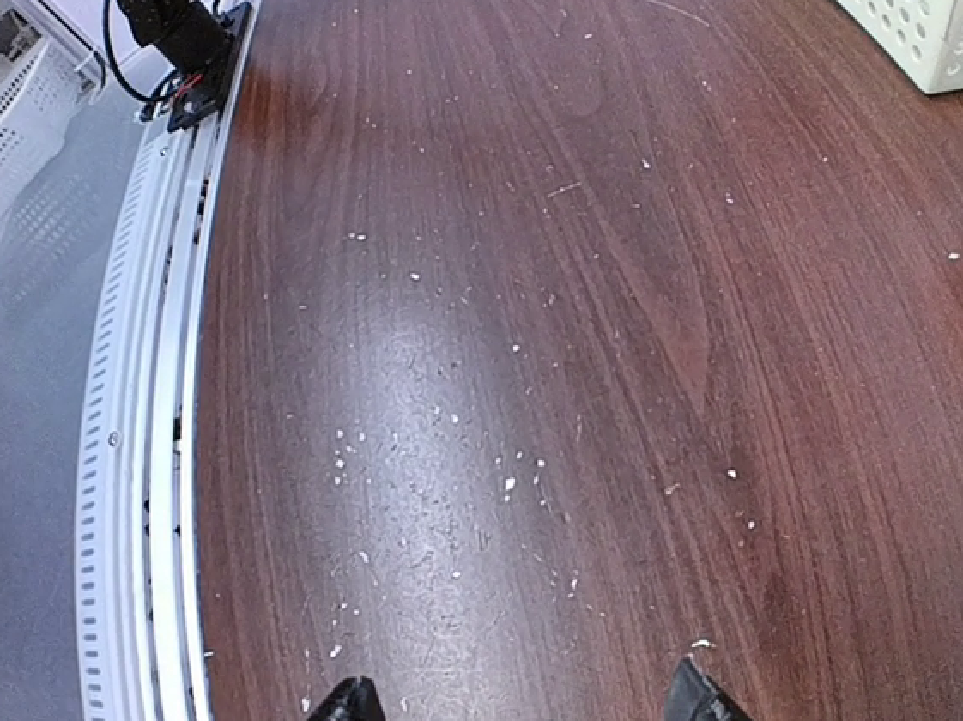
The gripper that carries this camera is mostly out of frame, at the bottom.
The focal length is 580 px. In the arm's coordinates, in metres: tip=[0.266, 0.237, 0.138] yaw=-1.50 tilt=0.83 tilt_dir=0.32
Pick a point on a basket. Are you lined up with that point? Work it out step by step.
Basket: at (955, 40)
Where the gripper would land, going straight down: (609, 657)
Error right in the picture ≈ 0.209 m
Error up in the picture ≈ 0.249 m
Picture right, in the arm's axes = (cos(yaw), sin(yaw)) = (cos(-1.50), sin(-1.50)) = (0.071, -0.997)
Picture up, in the arm's axes = (-sin(yaw), cos(yaw)) = (0.997, 0.071)
Move = error right × picture right + error up × picture up = 0.209 × (0.071, -0.997) + 0.249 × (0.997, 0.071) = (0.263, -0.191) m
Target = tip + move = (0.266, 0.237) + (0.263, -0.191) = (0.529, 0.046) m
Distance to move = √(0.263² + (-0.191)²) = 0.325 m
Lined up (within 0.02 m)? 0.325 ≥ 0.02, so no
